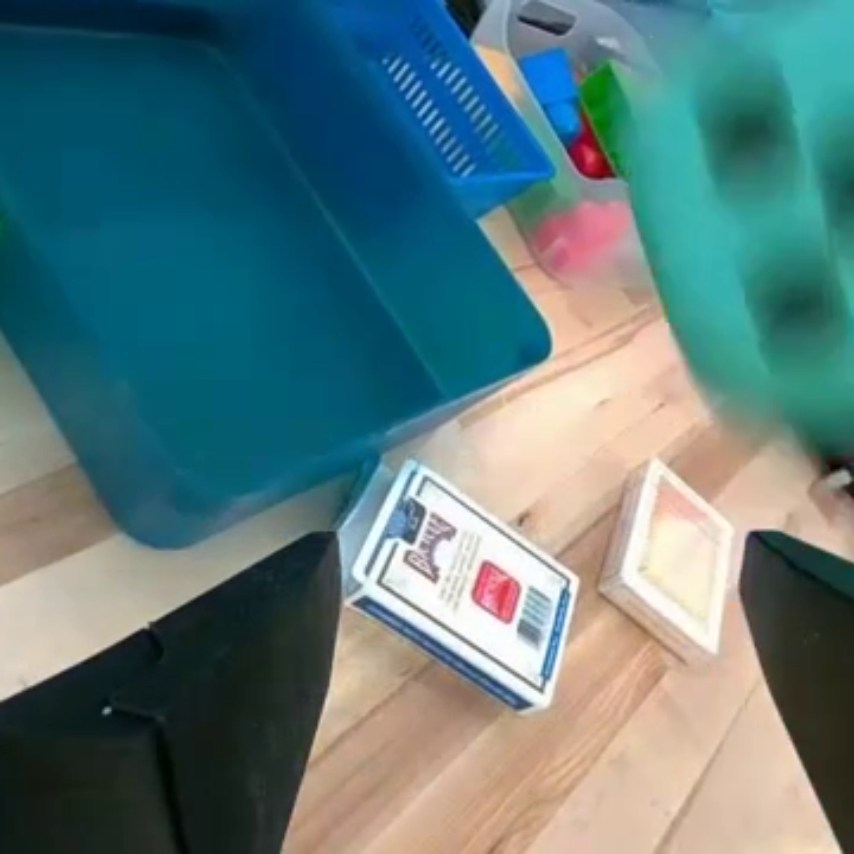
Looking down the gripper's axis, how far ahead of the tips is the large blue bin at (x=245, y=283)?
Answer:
9.6 inches
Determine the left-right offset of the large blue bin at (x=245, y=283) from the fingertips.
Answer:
left by 4.6 inches
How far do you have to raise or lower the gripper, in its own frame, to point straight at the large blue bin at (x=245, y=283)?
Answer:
up by 0.1 inches
